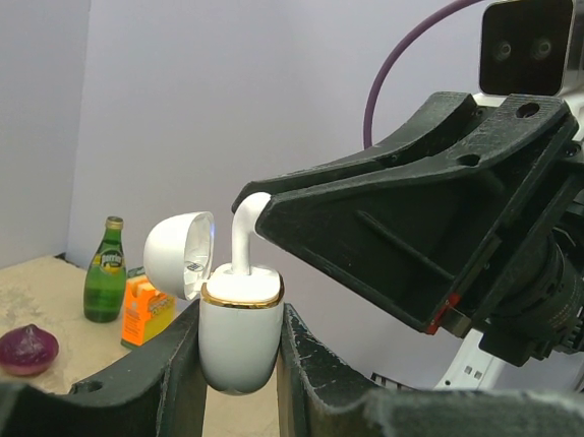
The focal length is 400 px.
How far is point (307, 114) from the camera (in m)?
0.677
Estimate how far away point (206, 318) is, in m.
0.104
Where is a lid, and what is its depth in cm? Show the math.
Location: (177, 254)
Edge pixels: (174, 296), (181, 215)
Span in pixels = sqrt((181 - 174)**2 + (296 - 215)**2) = 81 px
Real span ~ 2.6 cm
Depth = focal length * real span / span in pixels = 400 * 2.6 / 81 = 12.8 cm
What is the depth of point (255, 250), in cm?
76.3
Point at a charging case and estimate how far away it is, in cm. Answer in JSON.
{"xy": [238, 340], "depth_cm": 10.1}
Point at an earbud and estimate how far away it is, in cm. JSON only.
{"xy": [244, 236], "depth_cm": 12.7}
